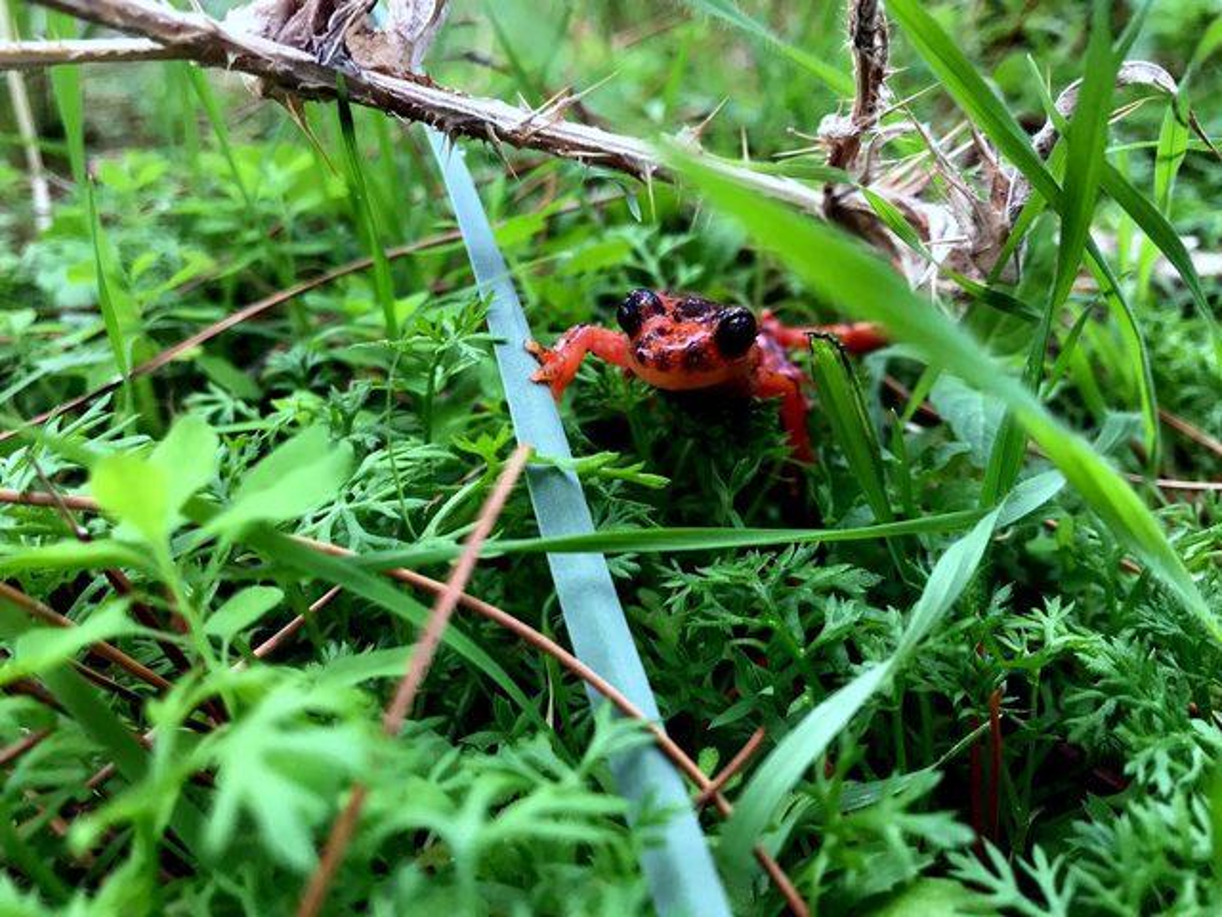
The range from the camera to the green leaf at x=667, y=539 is 0.119m.
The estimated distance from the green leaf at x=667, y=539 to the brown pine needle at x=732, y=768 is 0.019m.
